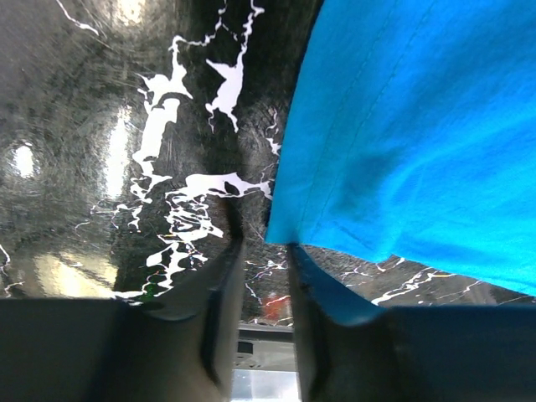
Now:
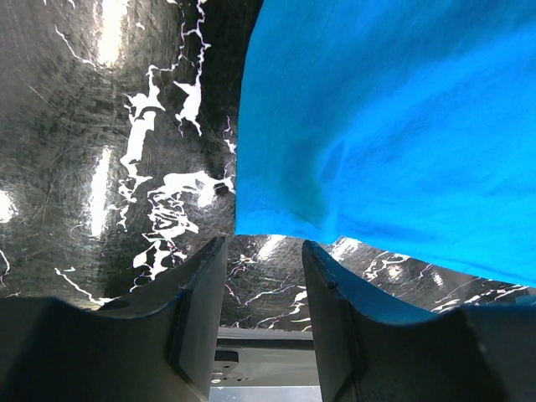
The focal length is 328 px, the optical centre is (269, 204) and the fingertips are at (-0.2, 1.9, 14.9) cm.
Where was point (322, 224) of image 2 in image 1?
[376, 245]
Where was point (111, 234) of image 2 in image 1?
[122, 234]
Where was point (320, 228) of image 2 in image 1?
[372, 248]
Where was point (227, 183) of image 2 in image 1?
[263, 188]
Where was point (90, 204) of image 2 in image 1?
[97, 202]
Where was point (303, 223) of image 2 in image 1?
[349, 239]
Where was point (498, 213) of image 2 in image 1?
out of view
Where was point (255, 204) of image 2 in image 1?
[294, 215]
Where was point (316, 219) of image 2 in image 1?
[371, 240]
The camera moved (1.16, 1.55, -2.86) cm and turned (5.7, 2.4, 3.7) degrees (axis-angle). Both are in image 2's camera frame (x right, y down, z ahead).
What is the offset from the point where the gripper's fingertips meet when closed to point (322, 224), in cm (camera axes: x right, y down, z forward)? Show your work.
In image 1: (376, 245)
Lens distortion: small
Without the rotation = (376, 245) rotated by (-5.7, -2.4, -3.7) degrees = (366, 271)
Parallax in y = 271 - 224 = 47 px
Pixels from centre = 271 - 204 = 67 px
Depth = (focal length · move down - pixels from centre · move ahead) / parallax = (328 · 1.55 - 67 · (-2.86)) / 47 = (508.4 - (-191.62)) / 47 = 700.02 / 47 = 14.9 cm
Right of the camera = (x - centre x) · depth / focal length = (322 - 269) · 14.9 / 328 = 2.4 cm
Down from the camera = (y - centre y) · depth / focal length = (224 - 204) · 14.9 / 328 = 0.9 cm
From the fingertips = (right, down, depth) - fingertips = (2.4, 0.9, 14.9) - (-0.2, 1.9, 14.9) = (2.6, -1.0, 0.0) cm
Would closing now pinch that exact spot? maybe
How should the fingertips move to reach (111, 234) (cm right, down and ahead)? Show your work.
In image 1: (122, 234)
Lens distortion: small
Without the rotation = (122, 234) rotated by (-5.7, -2.4, -3.7) degrees = (106, 279)
Parallax in y = 279 - 234 = 45 px
Pixels from centre = 279 - 204 = 75 px
Depth = (focal length · move down - pixels from centre · move ahead) / parallax = (328 · 1.55 - 75 · (-2.86)) / 45 = (508.4 - (-214.5)) / 45 = 722.9 / 45 = 16.1 cm
Right of the camera = (x - centre x) · depth / focal length = (111 - 269) · 16.1 / 328 = -7.8 cm
Down from the camera = (y - centre y) · depth / focal length = (234 - 204) · 16.1 / 328 = 1.5 cm
From the fingertips = (right, down, depth) - fingertips = (-7.8, 1.5, 16.1) - (-0.2, 1.9, 14.9) = (-7.6, -0.4, 1.2) cm
Would closing now pinch that exact spot? no
